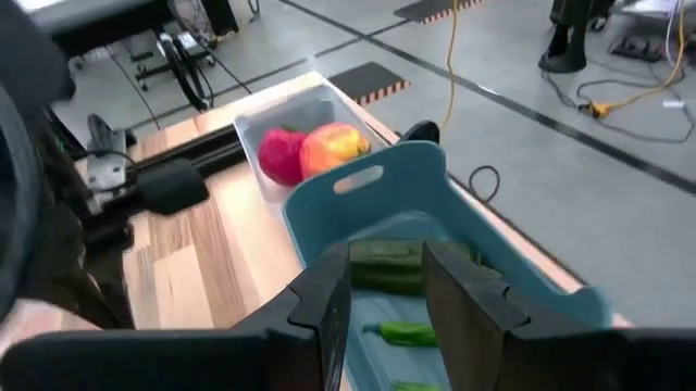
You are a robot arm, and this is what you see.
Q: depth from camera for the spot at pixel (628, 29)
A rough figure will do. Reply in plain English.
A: That's 2.2 m.
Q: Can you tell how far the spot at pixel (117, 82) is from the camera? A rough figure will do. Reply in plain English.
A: 2.9 m or so.
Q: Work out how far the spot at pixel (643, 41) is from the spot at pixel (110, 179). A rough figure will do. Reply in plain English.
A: Somewhere around 2.8 m.
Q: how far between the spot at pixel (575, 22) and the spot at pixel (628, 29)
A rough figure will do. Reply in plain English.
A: Looks like 0.6 m.
